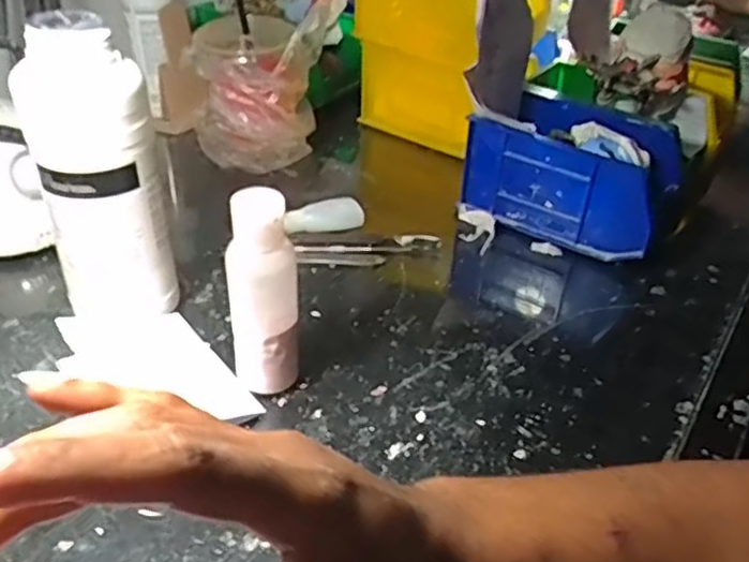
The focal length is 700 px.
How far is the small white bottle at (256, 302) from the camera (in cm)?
39.7
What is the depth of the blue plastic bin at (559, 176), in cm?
60.3
